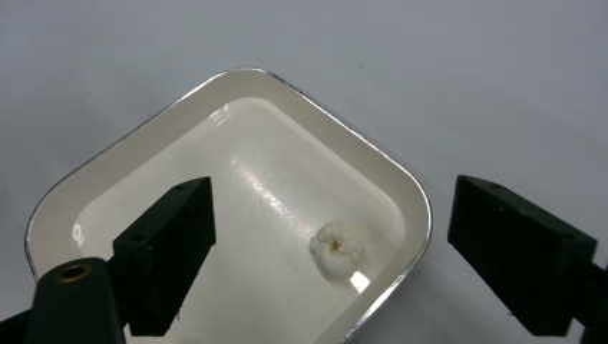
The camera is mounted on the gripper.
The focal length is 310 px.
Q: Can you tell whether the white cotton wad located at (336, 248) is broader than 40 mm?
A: nope
